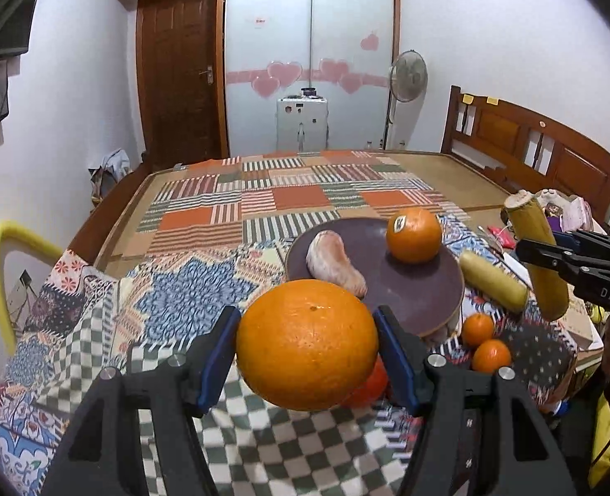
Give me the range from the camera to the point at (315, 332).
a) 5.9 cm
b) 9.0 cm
b)
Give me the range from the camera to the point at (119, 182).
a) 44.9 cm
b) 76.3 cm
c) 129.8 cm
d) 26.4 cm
b)
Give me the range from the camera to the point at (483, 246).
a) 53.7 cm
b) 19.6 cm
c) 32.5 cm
c)
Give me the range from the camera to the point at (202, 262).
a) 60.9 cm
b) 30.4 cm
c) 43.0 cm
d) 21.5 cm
b)
